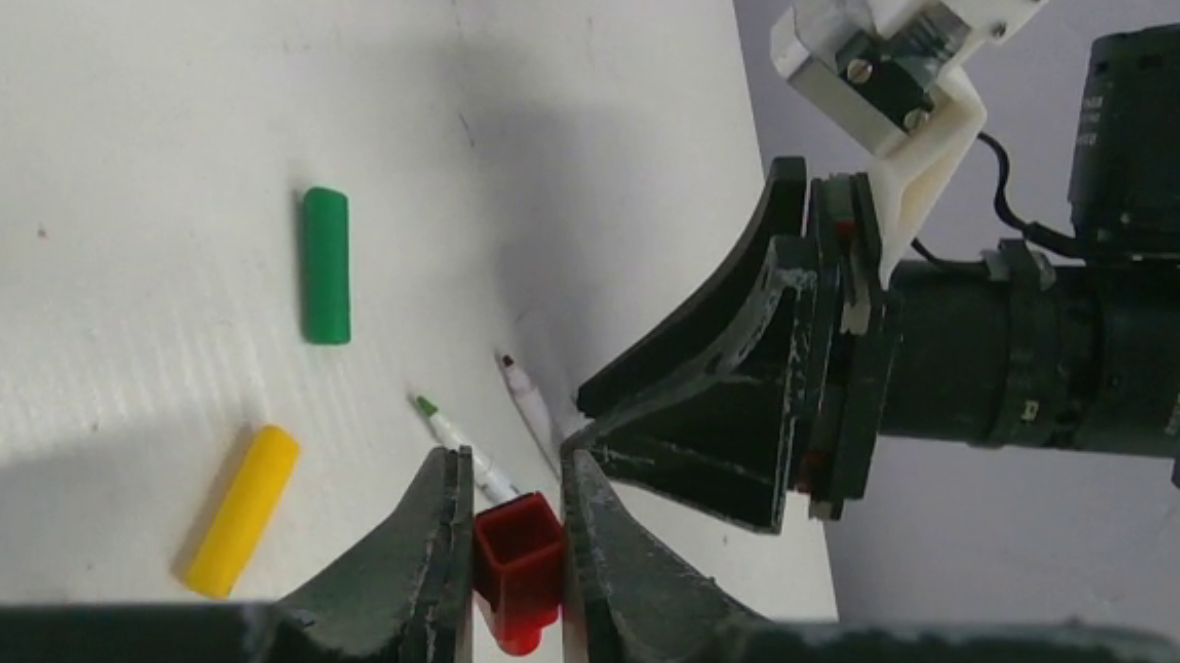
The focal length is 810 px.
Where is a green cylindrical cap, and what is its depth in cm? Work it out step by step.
Position in the image: (327, 265)
Edge pixels: (322, 189), (326, 341)
Apparent size = √((326 - 322)² + (341 - 189)²) = 152 px
Real size ≈ 4.1 cm
Depth = focal length · real size / apparent size = 810 · 4.1 / 152 = 21.8 cm
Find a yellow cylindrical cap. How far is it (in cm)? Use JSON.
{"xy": [239, 510], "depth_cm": 19.0}
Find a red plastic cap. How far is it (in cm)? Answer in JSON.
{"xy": [520, 559], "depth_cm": 13.1}
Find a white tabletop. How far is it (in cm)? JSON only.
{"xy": [113, 74], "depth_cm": 18.1}
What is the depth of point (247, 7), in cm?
21.0
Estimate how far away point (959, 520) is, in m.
0.549
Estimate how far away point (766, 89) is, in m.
0.518
